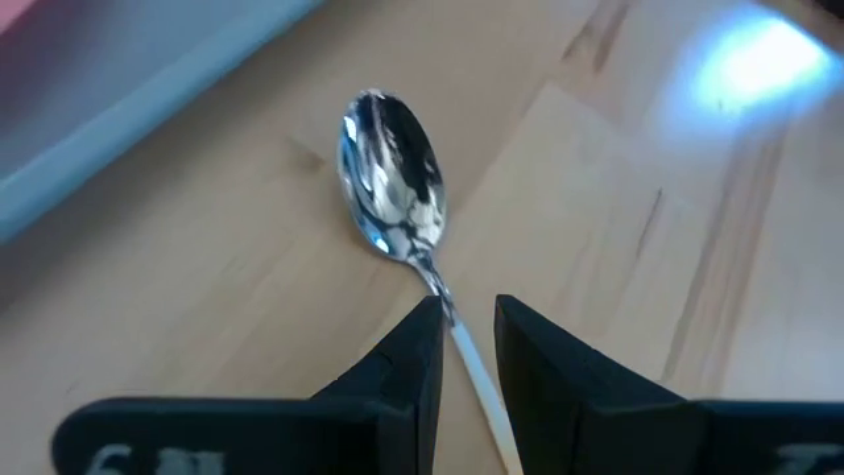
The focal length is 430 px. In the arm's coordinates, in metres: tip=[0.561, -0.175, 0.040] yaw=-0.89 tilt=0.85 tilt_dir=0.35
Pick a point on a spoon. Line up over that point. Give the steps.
Spoon: at (391, 172)
Going straight down, the gripper lands at: (425, 340)
Offset right in the image ~ -0.018 m
Offset up in the image ~ 0.048 m
Image right, in the arm's axes = (cos(yaw), sin(yaw)) = (cos(-0.89), sin(-0.89)) = (0.629, -0.777)
Image up, in the arm's axes = (-sin(yaw), cos(yaw)) = (0.777, 0.629)
Move = offset right * image right + offset up * image up = -0.018 * (0.629, -0.777) + 0.048 * (0.777, 0.629) = (0.026, 0.044) m
Target = tip + move = (0.561, -0.175) + (0.026, 0.044) = (0.587, -0.131) m
Length of the move = sqrt(0.026**2 + 0.044**2) = 0.051 m
Lined up already (within 0.02 m)? 0.051 >= 0.02, so no
